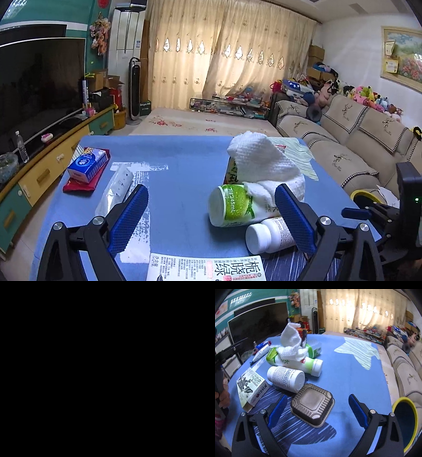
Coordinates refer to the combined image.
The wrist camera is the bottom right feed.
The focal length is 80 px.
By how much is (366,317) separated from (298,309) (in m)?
2.189

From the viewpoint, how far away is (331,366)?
0.729 feet

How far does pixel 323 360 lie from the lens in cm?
24.2

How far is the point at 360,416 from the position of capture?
2.77 inches

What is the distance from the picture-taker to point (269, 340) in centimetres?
41.5

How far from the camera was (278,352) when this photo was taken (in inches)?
7.21

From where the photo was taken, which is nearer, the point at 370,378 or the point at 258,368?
the point at 370,378

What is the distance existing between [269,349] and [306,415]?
0.358 m

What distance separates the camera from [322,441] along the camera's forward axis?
3.80 inches

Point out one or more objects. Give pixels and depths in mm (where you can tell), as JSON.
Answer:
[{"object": "black flower drawing", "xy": [249, 389]}, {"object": "yellow-rimmed bin", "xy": [405, 423]}, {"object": "white pill bottle", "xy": [286, 378], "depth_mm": 144}, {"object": "crumpled white paper towel", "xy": [291, 343], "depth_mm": 165}, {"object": "dark ribbed tray", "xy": [312, 405], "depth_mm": 122}]

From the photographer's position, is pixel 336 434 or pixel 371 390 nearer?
pixel 336 434

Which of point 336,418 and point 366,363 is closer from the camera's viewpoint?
point 336,418

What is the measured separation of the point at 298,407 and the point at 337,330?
2.870 metres

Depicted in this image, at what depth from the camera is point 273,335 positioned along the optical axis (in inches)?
59.52

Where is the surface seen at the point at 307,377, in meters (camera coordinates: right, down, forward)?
(-0.026, 0.010, 0.196)

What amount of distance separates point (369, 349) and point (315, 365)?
9.74 inches

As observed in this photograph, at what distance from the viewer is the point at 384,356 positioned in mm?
1198

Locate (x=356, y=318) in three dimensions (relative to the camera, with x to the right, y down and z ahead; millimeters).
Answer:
(1254, -1786, 1876)
